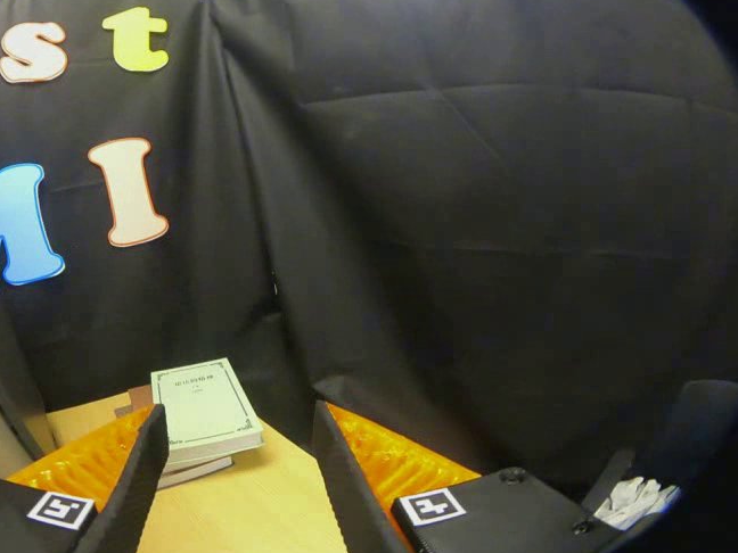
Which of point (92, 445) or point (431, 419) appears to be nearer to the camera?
point (92, 445)

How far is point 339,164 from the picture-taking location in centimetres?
30.9

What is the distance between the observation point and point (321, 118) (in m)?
0.301

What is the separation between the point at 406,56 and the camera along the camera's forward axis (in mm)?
262

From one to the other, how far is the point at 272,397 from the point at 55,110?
1.366ft

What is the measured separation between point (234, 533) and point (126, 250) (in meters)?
0.295

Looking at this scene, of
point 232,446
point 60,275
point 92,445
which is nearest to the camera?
point 92,445

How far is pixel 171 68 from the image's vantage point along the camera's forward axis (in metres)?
0.293

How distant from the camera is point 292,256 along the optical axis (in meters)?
0.339

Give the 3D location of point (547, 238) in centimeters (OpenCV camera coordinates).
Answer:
(15.1, -3.1, 27.5)

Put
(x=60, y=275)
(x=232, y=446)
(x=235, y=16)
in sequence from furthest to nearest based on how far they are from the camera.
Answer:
(x=235, y=16) > (x=60, y=275) > (x=232, y=446)

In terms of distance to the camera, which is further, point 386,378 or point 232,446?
point 386,378

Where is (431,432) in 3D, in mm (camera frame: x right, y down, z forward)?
(81, 187, 362)

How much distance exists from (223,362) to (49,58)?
37.1 cm

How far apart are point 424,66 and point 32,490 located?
36.1 cm

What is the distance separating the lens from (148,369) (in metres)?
0.320

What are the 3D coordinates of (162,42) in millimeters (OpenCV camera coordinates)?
(-202, -304, 279)

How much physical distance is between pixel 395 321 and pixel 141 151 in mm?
311

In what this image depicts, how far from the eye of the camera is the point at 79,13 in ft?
0.633

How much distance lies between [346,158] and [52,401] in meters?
0.386

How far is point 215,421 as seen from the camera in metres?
0.195

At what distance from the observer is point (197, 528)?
15.9 cm

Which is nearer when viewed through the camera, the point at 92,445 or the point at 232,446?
the point at 92,445
